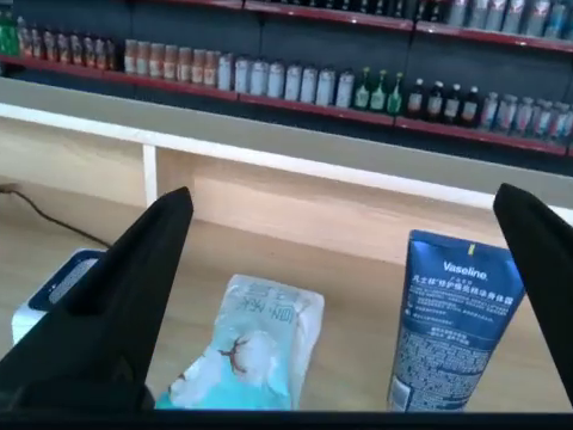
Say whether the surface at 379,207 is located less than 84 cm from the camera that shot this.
yep
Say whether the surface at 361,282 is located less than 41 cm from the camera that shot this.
nope
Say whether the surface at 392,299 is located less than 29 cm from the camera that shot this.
nope
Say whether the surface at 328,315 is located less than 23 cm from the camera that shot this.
nope
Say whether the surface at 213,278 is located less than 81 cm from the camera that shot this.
yep
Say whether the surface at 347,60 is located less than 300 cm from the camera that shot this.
yep
